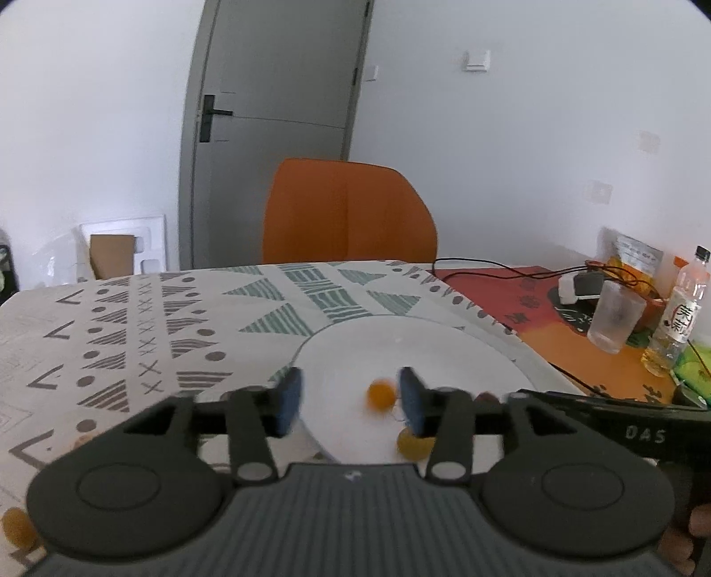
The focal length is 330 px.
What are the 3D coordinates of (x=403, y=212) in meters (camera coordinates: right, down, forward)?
(0.134, -0.226, 0.854)

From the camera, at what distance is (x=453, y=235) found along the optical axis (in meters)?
1.153

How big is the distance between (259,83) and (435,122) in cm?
86.9

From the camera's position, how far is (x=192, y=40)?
3.423ft

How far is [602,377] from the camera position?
0.353 metres

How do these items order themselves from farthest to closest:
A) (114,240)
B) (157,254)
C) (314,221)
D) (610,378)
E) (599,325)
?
1. (157,254)
2. (114,240)
3. (314,221)
4. (599,325)
5. (610,378)

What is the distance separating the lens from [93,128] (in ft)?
3.297

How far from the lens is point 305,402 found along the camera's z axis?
0.697 feet

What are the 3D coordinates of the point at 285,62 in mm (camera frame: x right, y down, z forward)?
(-338, -1162, 1311)

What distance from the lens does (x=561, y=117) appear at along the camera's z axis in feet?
2.263

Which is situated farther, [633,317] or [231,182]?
[231,182]

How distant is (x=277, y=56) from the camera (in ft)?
4.192

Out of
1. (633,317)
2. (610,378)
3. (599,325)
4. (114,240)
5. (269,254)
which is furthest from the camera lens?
(114,240)

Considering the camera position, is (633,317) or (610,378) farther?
(633,317)

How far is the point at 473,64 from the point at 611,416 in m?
1.200

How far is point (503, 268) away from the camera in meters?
0.716

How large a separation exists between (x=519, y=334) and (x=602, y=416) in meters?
0.343

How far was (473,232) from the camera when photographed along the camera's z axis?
3.492 ft

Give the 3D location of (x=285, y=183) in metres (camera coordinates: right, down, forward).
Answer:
(-0.151, -0.252, 0.692)

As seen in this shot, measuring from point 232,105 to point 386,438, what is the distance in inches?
62.87

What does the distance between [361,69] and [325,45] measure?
0.812ft

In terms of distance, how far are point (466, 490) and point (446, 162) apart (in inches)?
48.66

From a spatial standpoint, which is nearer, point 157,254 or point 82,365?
point 82,365
